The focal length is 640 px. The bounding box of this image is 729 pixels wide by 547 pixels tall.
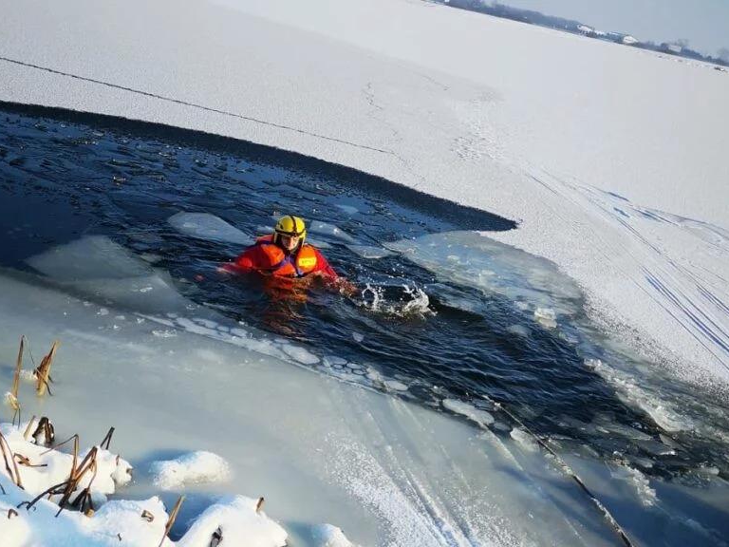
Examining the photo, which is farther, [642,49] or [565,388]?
[642,49]

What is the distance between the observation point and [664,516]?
3277 mm

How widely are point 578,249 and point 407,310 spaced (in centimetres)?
293

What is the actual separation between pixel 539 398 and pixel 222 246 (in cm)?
282

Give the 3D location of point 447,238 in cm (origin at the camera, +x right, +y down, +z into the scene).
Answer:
(84, -35, 654)

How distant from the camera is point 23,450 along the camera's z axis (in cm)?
225

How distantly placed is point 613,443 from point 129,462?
107 inches

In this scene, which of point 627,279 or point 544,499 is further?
point 627,279

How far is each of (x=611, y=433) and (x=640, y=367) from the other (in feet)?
3.46

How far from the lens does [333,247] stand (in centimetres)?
592

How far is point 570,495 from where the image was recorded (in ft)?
10.6

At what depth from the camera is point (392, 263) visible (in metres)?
5.78

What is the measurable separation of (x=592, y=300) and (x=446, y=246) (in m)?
1.43

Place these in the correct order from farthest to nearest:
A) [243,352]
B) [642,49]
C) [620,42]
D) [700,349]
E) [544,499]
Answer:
[620,42]
[642,49]
[700,349]
[243,352]
[544,499]

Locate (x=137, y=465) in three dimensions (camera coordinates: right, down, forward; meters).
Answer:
(-0.93, 0.79, 2.57)

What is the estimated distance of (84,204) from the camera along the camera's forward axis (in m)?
5.37

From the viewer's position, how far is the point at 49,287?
3.90 metres

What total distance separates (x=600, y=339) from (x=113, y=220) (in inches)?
160

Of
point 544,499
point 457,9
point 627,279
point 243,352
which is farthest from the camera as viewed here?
point 457,9

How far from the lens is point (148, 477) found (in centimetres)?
251

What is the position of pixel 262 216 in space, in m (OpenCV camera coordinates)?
(-0.99, -0.56, 6.15)

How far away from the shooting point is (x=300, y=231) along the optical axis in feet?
16.0
